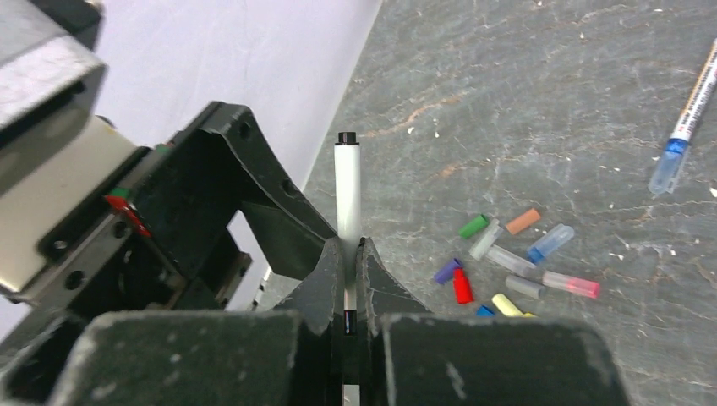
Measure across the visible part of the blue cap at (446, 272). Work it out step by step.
Physical size: about 3.1 cm
Endpoints: (437, 282), (459, 261)
Size in pixels = sqrt((459 - 437)^2 + (282 - 261)^2) = 30 px
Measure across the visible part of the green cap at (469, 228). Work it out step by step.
Physical size: about 3.3 cm
Endpoints: (460, 235), (487, 217)
Size in pixels = sqrt((487 - 460)^2 + (235 - 217)^2) = 32 px
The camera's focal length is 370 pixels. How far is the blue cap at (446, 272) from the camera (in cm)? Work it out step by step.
Depth = focal length * physical size / size in pixels = 370 * 3.1 / 30 = 38.2 cm
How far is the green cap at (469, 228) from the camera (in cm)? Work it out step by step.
Depth = focal length * physical size / size in pixels = 370 * 3.3 / 32 = 38.2 cm
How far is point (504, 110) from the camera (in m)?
0.40
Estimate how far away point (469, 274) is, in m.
0.37
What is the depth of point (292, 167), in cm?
69.7
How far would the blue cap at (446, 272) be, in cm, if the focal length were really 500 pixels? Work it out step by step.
Depth = focal length * physical size / size in pixels = 500 * 3.1 / 30 = 51.7 cm
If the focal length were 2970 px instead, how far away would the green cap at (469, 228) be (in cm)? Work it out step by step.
Depth = focal length * physical size / size in pixels = 2970 * 3.3 / 32 = 306.3 cm
